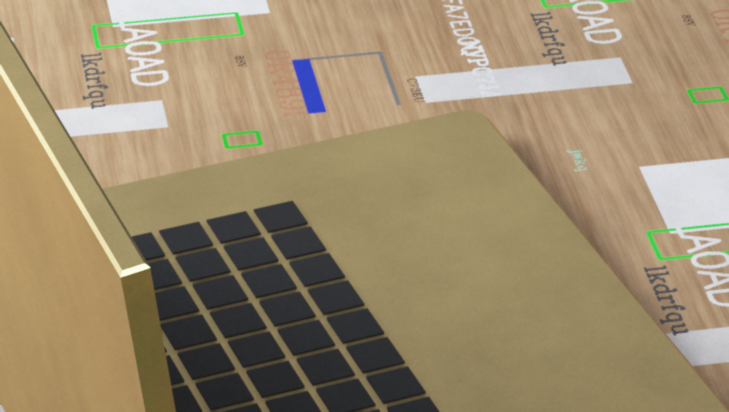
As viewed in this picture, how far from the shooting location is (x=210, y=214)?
1.161 metres

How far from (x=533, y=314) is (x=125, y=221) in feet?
0.536

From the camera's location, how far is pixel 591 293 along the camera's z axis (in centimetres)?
111.8

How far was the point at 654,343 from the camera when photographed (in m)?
1.092

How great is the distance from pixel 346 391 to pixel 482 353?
0.054 meters

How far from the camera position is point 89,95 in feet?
4.118

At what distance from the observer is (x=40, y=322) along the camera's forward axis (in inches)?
36.50

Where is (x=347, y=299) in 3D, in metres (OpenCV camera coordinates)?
(-0.006, 0.034, 1.113)

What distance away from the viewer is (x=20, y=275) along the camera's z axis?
0.938 metres

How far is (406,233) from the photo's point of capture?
45.31 inches

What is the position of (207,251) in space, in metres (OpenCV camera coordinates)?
(-0.059, 0.017, 1.139)

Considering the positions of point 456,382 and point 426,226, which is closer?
point 456,382

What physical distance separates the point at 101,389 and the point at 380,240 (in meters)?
0.303

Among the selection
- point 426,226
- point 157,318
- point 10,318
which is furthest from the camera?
point 426,226

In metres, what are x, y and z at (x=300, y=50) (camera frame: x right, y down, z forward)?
(-0.027, -0.066, 1.286)

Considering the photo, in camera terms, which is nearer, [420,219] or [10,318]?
[10,318]

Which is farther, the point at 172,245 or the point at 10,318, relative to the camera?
the point at 172,245

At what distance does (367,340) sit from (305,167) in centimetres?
11.6

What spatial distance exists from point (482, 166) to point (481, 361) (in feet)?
0.418

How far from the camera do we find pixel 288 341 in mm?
1092

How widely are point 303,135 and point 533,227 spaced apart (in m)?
0.122

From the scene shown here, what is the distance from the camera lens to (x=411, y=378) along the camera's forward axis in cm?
107.4

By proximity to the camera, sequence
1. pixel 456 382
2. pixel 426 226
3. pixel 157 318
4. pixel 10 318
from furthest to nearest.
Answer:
1. pixel 426 226
2. pixel 456 382
3. pixel 10 318
4. pixel 157 318
